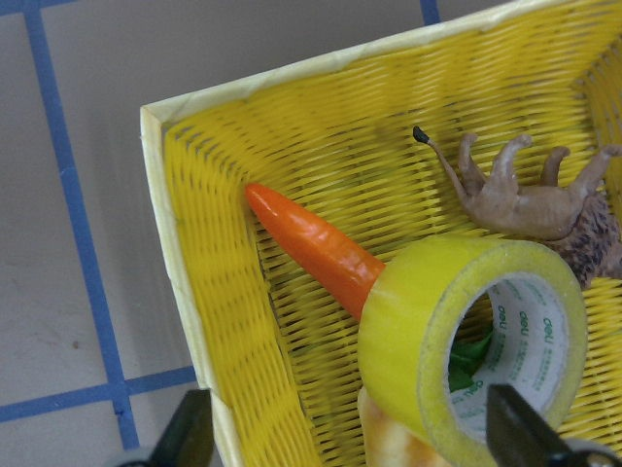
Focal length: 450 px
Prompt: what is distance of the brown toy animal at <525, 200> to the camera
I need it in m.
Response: Depth: 0.243 m.

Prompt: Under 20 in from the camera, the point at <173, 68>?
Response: Yes.

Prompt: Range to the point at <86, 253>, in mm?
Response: 272 mm or so.

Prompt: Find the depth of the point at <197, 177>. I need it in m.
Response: Close to 0.234 m.

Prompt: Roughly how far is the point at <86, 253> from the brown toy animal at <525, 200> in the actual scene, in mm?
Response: Around 254 mm.

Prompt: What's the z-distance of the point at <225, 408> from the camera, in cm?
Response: Estimated at 21.0 cm.

